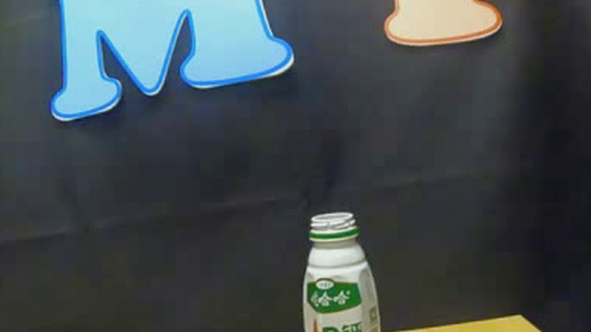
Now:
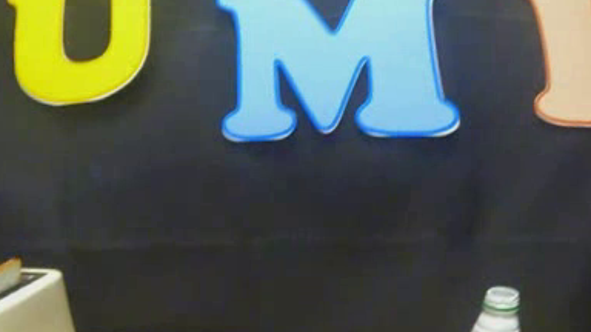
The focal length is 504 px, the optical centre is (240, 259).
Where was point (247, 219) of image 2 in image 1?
[80, 201]
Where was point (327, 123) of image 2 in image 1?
[152, 84]
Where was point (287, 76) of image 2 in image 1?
[109, 45]
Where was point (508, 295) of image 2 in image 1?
[337, 216]
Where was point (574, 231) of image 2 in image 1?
[463, 166]
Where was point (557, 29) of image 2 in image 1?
out of view
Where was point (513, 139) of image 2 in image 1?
[365, 70]
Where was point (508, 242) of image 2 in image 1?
[378, 187]
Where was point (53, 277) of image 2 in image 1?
out of view
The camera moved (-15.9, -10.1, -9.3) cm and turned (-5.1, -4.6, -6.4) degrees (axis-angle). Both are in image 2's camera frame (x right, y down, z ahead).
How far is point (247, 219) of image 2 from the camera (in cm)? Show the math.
In image 1: (80, 201)
Lens distortion: too large to triangulate
Depth by eye: about 75.2 cm
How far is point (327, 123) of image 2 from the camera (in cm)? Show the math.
In image 1: (152, 84)
Lens distortion: too large to triangulate
Depth by eye: about 69.1 cm
